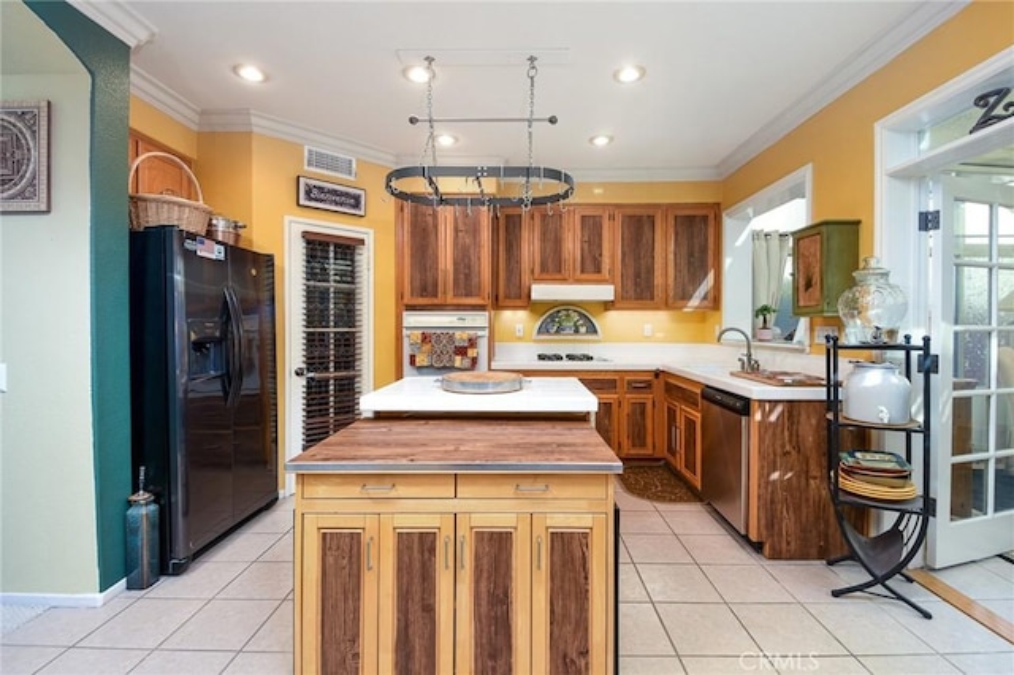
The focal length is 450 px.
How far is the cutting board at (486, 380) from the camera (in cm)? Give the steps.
Opposite edges: (440, 382), (523, 382)
Real span ≈ 37.7 cm
Span in pixels = 523 - 440 = 83 px
Depth = focal length · real span / span in pixels = 450 · 37.7 / 83 = 204.4 cm
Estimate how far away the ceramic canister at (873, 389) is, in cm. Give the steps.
Opposite edges: (842, 393), (912, 393)
Real span ≈ 32.3 cm
Span in pixels = 912 - 842 = 70 px
Depth = focal length · real span / span in pixels = 450 · 32.3 / 70 = 207.6 cm
